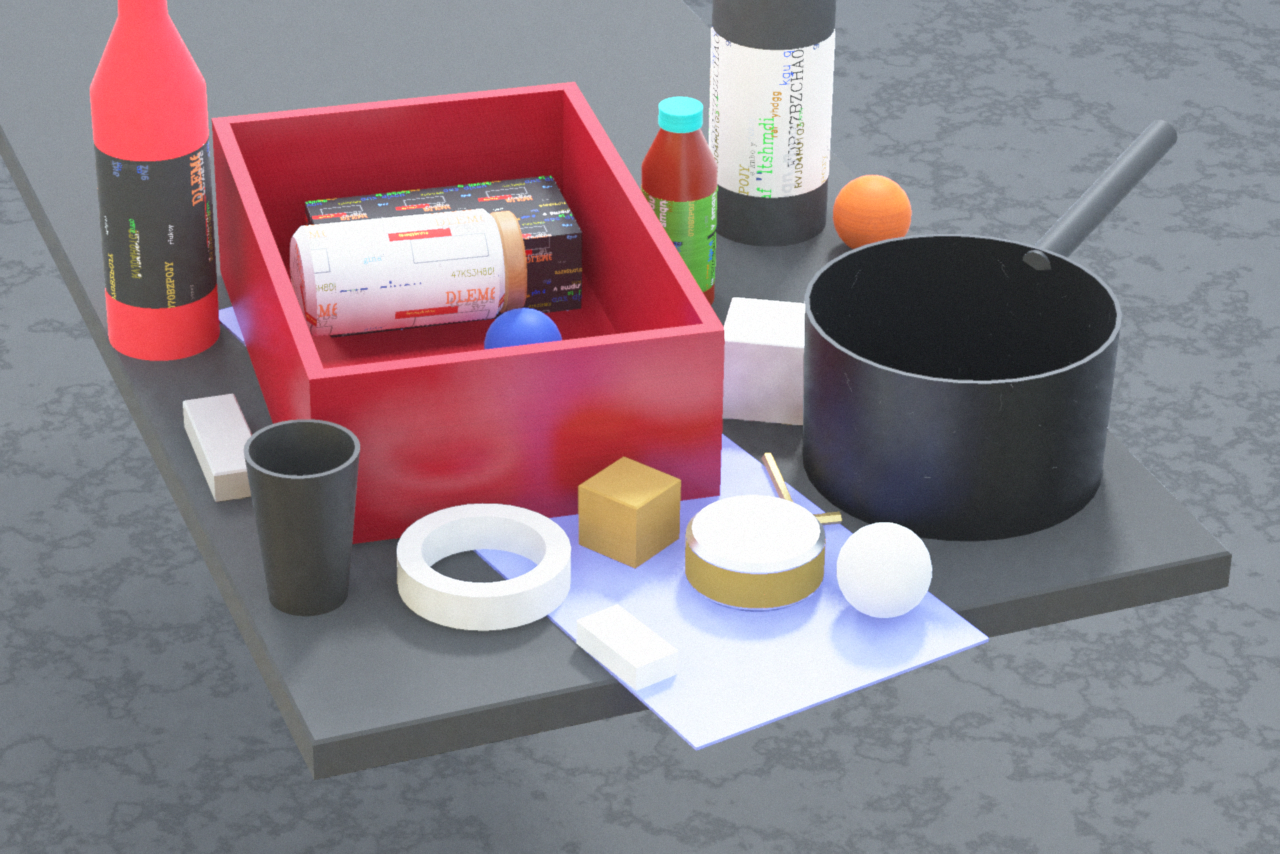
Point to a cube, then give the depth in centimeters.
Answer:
[629,512], 203.4 centimeters

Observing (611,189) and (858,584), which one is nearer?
(858,584)

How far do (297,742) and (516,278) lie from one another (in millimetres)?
413

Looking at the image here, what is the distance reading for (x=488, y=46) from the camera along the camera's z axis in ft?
8.980

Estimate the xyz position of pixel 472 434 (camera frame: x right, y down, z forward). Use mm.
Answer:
(-103, 5, 2057)

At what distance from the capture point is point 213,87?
2.661 meters

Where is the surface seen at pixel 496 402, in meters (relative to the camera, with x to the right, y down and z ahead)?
(-0.088, -0.015, 2.050)

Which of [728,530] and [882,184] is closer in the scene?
[728,530]

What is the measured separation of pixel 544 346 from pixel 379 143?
0.365m

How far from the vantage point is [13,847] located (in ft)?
9.565

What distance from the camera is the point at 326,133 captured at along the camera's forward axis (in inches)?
92.15

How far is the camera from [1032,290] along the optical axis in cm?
219.8

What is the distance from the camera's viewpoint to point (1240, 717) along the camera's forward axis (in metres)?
3.108

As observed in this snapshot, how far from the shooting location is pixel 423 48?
2.732 meters

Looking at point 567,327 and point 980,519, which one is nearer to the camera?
point 980,519

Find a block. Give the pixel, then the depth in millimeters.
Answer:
(627,647), 1949 millimeters

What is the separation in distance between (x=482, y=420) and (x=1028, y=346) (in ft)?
1.291

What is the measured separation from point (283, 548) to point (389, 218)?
0.322 metres

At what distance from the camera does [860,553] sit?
6.498 ft
